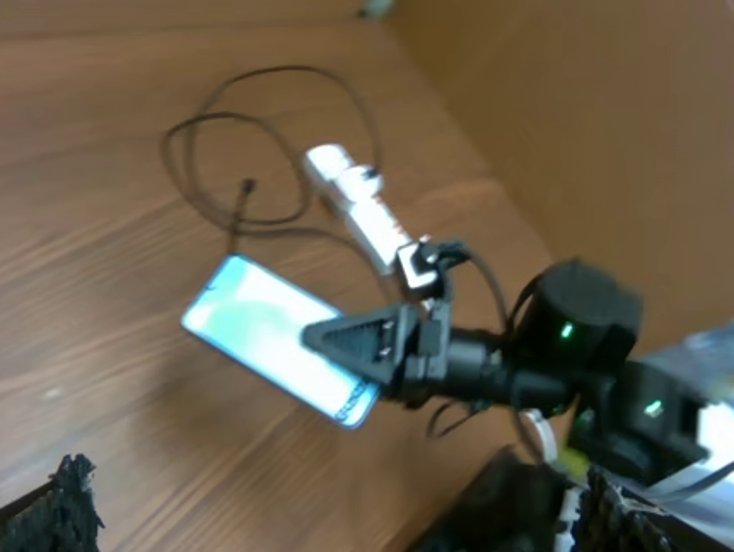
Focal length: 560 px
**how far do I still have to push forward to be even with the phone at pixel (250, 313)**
32 cm

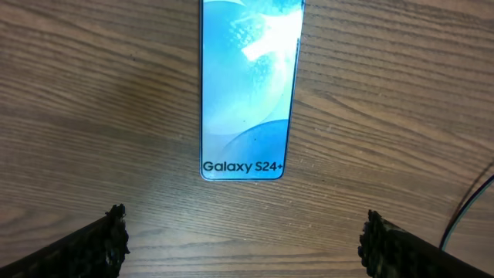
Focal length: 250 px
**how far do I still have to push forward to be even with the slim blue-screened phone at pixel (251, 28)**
13 cm

